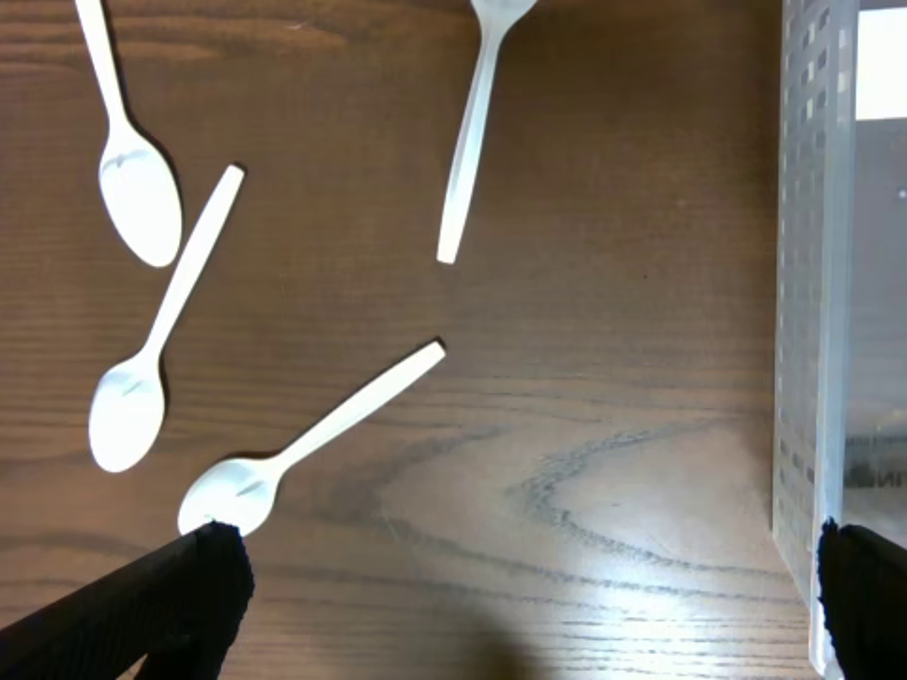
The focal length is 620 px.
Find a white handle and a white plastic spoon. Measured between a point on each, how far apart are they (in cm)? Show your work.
White handle: at (195, 252), depth ≈ 29.5 cm
White plastic spoon: at (140, 197), depth ≈ 29.3 cm
Offset in the image plane ≈ 3.7 cm
Depth offset = 29.5 - 29.3 = 0.2 cm
Total distance = sqrt(offset in the image plane^2 + depth offset^2) = sqrt(3.7^2 + 0.2^2) = 3.7 cm
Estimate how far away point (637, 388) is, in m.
0.285
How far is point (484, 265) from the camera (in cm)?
28.5
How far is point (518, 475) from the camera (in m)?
0.294
